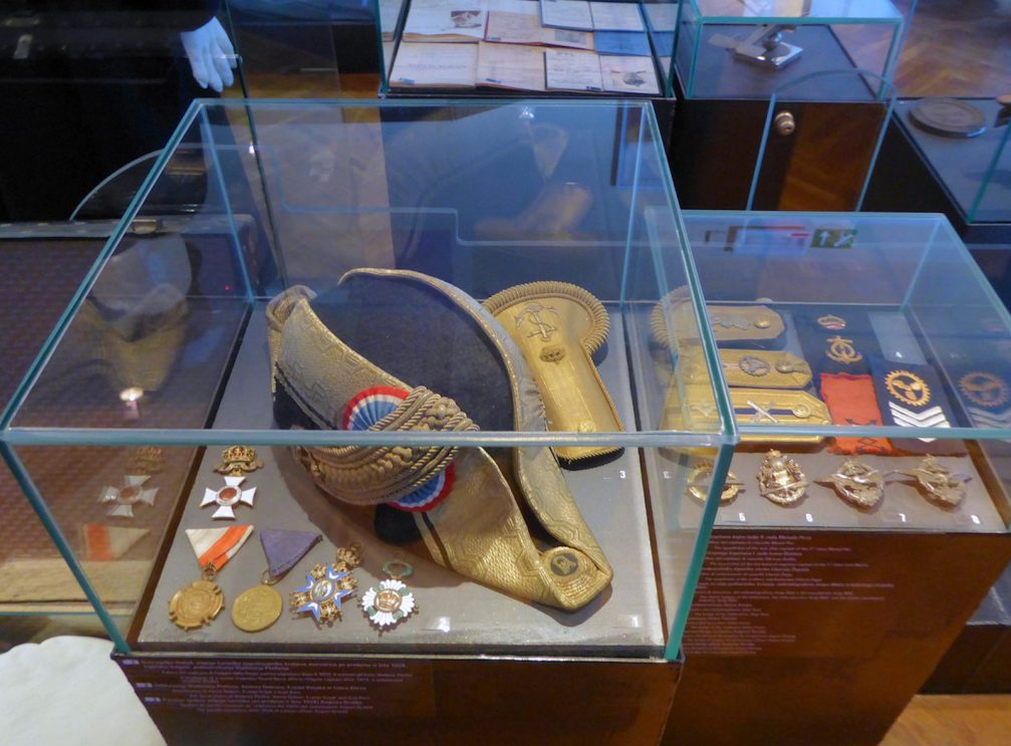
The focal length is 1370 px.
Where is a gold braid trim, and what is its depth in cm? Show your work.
Pixel: (389, 461)
Edge pixels: (323, 487), (465, 415)
Size in the image = √((465 - 323)² + (487 - 415)²) = 159 px
Physical size ≈ 13.3 cm
Distance = focal length × physical size / size in the image = 1370 × 13.3 / 159 = 114.6 cm
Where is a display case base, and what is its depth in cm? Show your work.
Pixel: (402, 699)
Edge pixels: (139, 695), (673, 699)
Size in the image = √((673 - 139)² + (699 - 695)²) = 534 px
Physical size ≈ 48.7 cm
Distance = focal length × physical size / size in the image = 1370 × 48.7 / 534 = 124.9 cm
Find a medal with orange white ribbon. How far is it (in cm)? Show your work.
Pixel: (210, 564)
Edge pixels: (184, 629), (231, 526)
Size in the image = √((231 - 184)² + (629 - 526)²) = 113 px
Physical size ≈ 10.2 cm
Distance = focal length × physical size / size in the image = 1370 × 10.2 / 113 = 123.7 cm
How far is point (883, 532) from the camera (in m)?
1.25
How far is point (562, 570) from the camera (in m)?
1.21
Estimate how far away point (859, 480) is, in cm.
128.2
